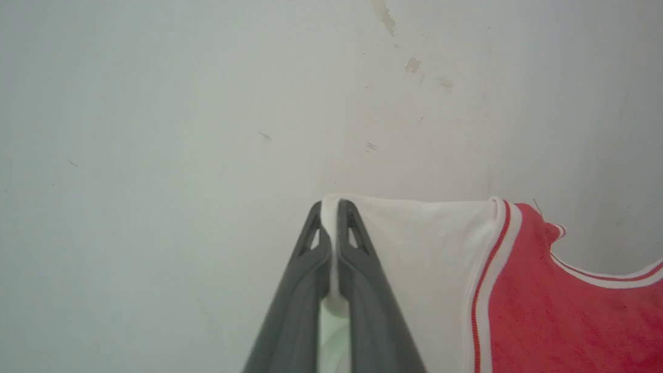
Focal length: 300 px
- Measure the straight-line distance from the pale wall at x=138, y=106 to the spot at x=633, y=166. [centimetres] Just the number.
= 68.8
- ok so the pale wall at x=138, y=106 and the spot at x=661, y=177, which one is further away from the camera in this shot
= spot at x=661, y=177
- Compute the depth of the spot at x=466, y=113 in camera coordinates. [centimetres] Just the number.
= 35.5
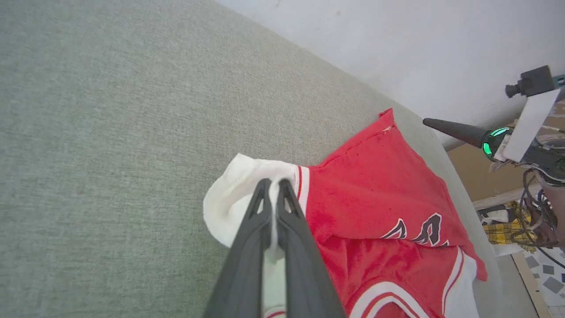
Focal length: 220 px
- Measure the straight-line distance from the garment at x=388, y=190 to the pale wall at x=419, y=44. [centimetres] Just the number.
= 48.6
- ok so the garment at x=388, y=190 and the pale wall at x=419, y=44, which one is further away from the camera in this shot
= pale wall
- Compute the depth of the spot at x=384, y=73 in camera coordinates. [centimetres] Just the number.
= 60.9
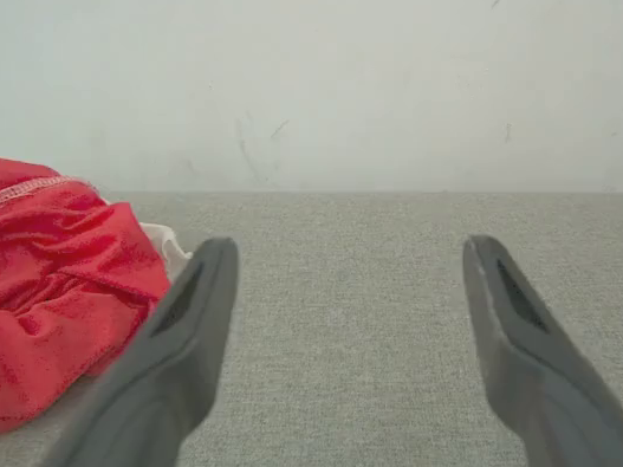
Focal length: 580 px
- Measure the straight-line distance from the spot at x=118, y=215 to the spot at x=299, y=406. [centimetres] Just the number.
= 14.6
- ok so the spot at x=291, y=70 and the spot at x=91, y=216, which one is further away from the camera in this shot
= spot at x=291, y=70
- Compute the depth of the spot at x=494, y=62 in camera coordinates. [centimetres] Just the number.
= 51.2
